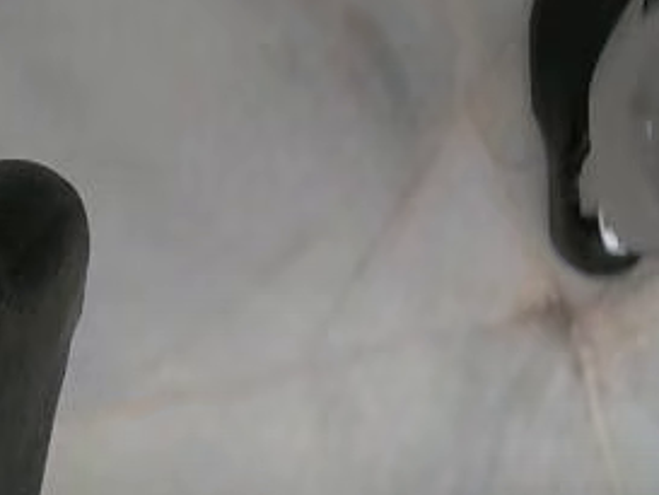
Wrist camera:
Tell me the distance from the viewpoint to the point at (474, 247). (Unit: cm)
59.3 cm

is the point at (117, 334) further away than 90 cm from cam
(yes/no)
no

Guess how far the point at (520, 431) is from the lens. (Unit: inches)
24.4 in

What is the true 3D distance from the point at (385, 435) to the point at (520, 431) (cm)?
8.4 cm

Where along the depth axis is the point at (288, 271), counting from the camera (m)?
0.605 m

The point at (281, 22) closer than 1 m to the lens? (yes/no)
yes

